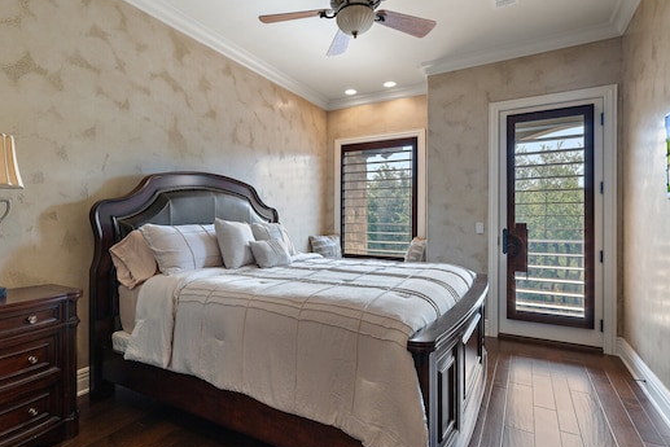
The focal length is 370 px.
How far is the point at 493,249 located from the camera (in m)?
3.99

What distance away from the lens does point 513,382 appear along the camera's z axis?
2.80 metres

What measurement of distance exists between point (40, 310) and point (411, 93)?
4564 mm

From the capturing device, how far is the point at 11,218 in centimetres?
205

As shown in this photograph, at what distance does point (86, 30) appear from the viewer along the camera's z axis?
8.11 feet

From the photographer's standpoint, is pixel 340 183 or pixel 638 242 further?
pixel 340 183

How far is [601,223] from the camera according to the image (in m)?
3.58

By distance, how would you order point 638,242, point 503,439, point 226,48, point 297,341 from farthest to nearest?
point 226,48, point 638,242, point 503,439, point 297,341

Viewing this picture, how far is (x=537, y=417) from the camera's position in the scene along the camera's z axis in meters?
2.29

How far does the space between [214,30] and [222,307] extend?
2.78m

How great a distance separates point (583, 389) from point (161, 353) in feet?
9.44

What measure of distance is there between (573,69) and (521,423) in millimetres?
3273

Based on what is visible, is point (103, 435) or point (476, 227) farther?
point (476, 227)

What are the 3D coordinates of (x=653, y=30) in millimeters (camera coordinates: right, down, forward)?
(2163, -1313, 2718)

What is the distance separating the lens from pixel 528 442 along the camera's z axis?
6.62ft

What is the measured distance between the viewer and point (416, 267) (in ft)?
8.79

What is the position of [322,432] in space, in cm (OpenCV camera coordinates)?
(-6, 90, 157)

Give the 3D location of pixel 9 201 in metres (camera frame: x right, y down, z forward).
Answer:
(-1.93, -0.13, 2.05)

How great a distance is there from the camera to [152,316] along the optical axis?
210 cm

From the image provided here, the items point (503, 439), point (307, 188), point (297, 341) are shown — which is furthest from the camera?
point (307, 188)

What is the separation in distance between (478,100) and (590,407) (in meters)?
3.01

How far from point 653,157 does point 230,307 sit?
117 inches

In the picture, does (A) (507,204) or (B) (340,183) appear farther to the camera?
(B) (340,183)
